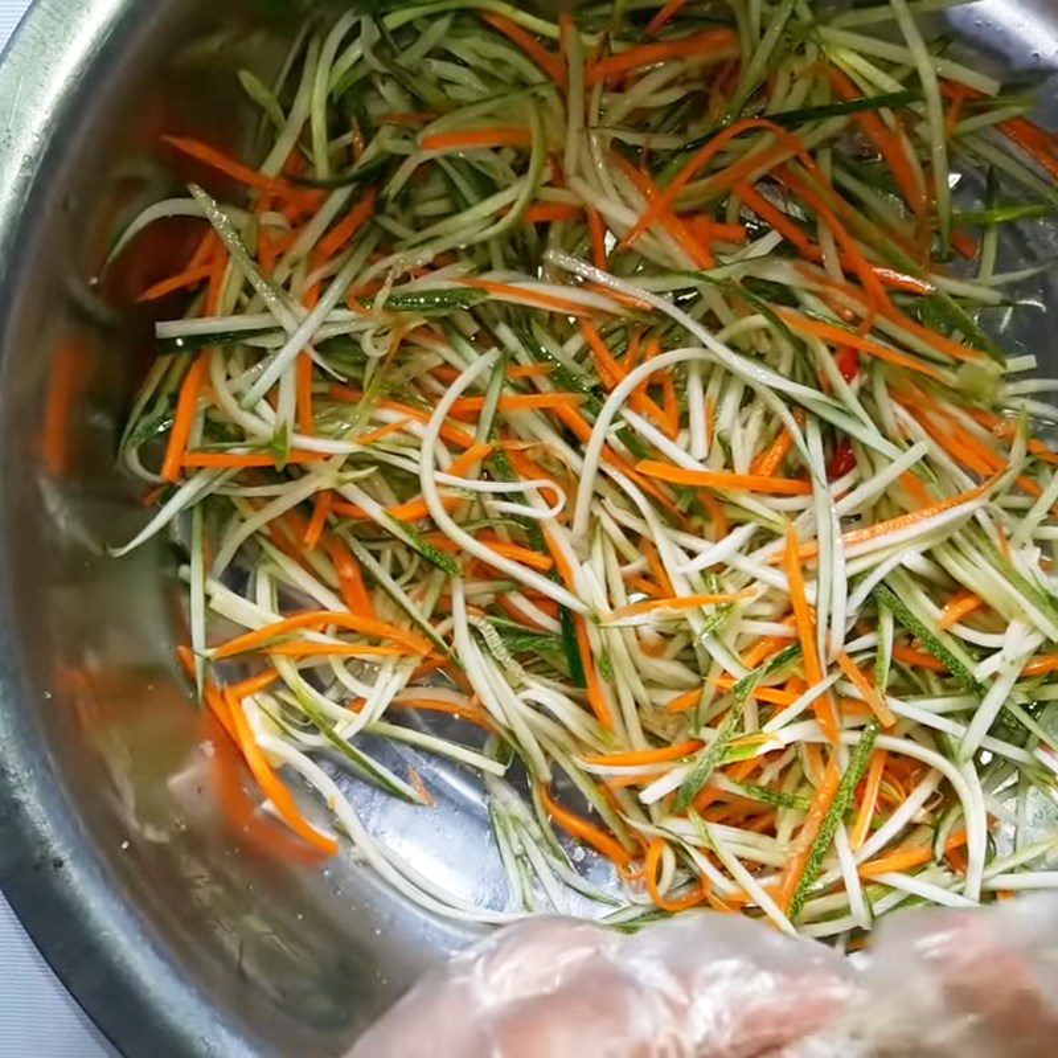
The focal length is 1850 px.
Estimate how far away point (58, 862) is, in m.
0.42
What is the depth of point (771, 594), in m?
0.49
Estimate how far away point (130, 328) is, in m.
0.46
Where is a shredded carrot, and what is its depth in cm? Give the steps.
Location: (807, 634)
Endpoints: (788, 523), (833, 742)
Span in pixels = sqrt((833 - 788)^2 + (742 - 523)^2) = 224 px
Actual span: about 5.8 cm
Depth = focal length * actual span / span in pixels = 1850 * 5.8 / 224 = 47.9 cm
